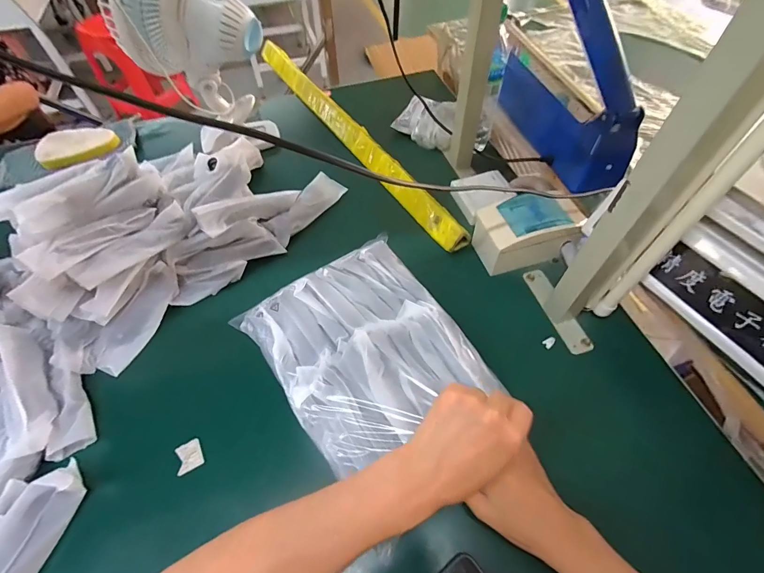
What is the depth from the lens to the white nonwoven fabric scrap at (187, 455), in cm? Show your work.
Opposite edges: (177, 474), (204, 459)
Physical span parallel to the image plane ≈ 3.4 cm
Span in the image = √((204 − 177)² + (474 − 459)²) = 31 px
Focal length ≈ 360 px
Depth = focal length × physical span ÷ span in the image = 360 × 3.4 ÷ 31 = 39.5 cm
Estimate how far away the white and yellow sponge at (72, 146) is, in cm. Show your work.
Opposite edges: (34, 157), (115, 134)
Physical span parallel to the image plane ≈ 15.7 cm
Span in the image = √((115 − 34)² + (157 − 134)²) = 84 px
Depth = focal length × physical span ÷ span in the image = 360 × 15.7 ÷ 84 = 67.3 cm
